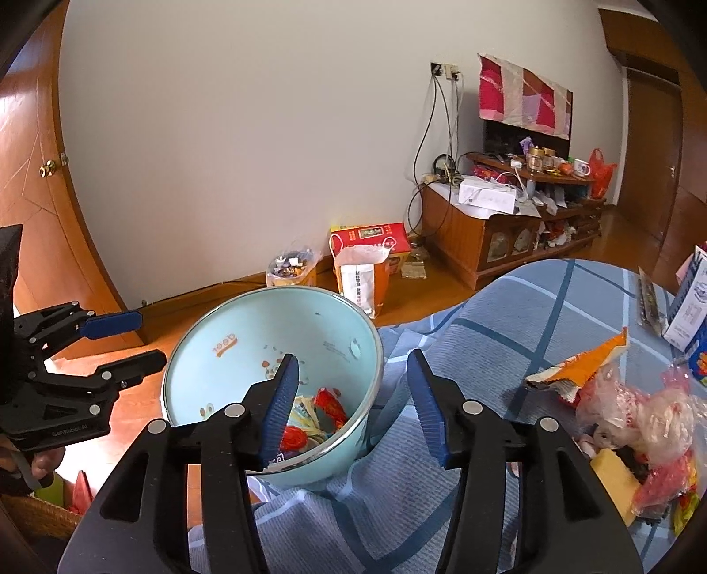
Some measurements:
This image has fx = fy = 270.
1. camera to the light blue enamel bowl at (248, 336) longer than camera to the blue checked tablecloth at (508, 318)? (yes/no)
yes
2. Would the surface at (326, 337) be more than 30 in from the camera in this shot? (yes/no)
no
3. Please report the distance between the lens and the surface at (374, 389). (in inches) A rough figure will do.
8 in
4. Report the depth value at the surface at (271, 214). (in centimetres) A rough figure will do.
121 cm
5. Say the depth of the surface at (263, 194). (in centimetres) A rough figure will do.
115 cm
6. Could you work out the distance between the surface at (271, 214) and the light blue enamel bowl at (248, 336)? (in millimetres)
998 mm
